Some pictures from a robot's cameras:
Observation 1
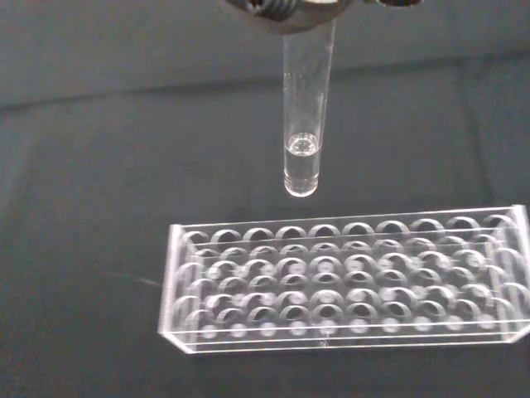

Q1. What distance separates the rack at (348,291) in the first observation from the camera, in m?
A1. Around 0.410 m.

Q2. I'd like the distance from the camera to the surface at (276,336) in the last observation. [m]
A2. Estimated at 0.402 m.

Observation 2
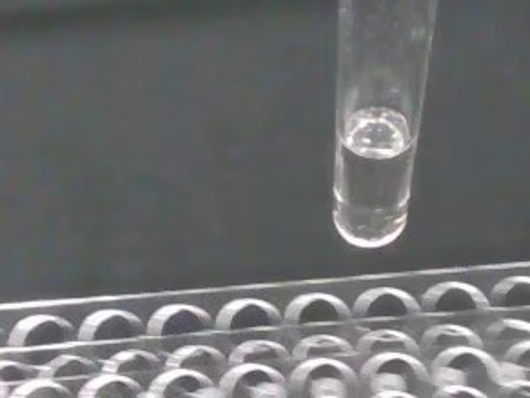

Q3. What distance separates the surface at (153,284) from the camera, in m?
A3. Its depth is about 0.473 m.

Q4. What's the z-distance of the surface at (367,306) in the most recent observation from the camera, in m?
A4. Estimated at 0.452 m.

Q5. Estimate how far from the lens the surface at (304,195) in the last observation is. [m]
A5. I'd say 0.489 m.

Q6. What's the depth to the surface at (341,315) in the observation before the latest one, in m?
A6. Roughly 0.402 m from the viewpoint.

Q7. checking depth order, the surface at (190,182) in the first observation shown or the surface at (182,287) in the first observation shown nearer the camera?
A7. It looks like the surface at (182,287) in the first observation shown is nearer.

